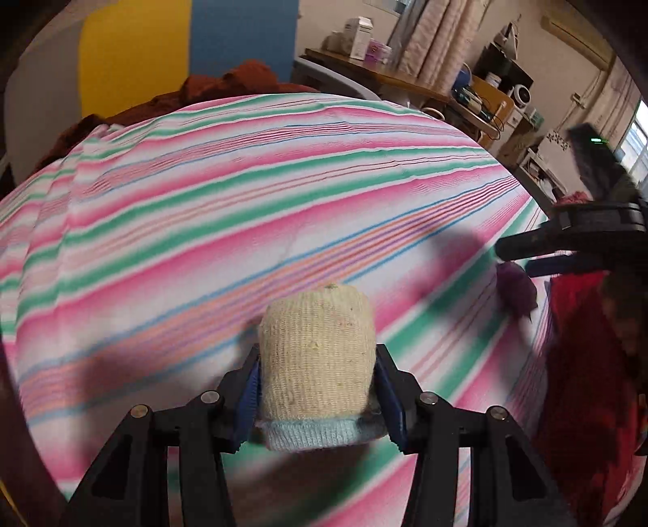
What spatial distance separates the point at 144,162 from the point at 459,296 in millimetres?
324

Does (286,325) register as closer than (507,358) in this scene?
Yes

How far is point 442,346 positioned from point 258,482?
0.14m

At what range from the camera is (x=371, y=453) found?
10.9 cm

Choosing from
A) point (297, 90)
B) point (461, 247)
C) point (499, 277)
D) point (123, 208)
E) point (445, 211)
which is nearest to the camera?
point (123, 208)

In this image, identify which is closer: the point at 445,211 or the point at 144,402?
the point at 144,402

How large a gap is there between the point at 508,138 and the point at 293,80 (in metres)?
1.97

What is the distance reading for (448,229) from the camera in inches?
9.00

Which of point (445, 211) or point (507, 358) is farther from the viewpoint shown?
point (445, 211)

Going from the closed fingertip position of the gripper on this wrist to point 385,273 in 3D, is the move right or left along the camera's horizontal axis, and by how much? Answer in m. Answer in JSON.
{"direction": "right", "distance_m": 0.049}

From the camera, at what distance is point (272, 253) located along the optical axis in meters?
0.17

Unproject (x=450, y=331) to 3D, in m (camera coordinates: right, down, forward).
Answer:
(0.096, 0.035, 0.162)

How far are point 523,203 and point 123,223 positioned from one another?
0.63 m

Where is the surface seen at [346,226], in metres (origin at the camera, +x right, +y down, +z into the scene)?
(0.022, -0.046, 0.195)

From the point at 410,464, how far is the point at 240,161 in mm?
276

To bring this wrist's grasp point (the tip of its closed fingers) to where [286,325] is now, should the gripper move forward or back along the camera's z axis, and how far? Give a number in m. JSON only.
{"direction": "back", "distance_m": 0.027}

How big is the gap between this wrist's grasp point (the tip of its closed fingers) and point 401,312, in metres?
0.07

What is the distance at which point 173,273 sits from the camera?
0.14 meters

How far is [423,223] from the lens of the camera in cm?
22.2

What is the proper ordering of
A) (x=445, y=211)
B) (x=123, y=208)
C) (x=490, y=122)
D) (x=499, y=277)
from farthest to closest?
1. (x=490, y=122)
2. (x=445, y=211)
3. (x=499, y=277)
4. (x=123, y=208)

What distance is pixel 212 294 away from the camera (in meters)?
0.14

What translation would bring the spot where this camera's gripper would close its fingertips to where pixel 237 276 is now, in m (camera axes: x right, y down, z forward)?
(-0.050, -0.039, 0.019)

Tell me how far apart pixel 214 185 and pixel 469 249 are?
25.0 centimetres

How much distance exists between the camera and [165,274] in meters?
0.14

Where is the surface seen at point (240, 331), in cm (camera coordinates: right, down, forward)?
(-4.3, 2.6, 13.2)

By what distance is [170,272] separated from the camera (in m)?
0.14

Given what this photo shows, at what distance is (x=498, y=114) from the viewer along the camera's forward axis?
1.17m
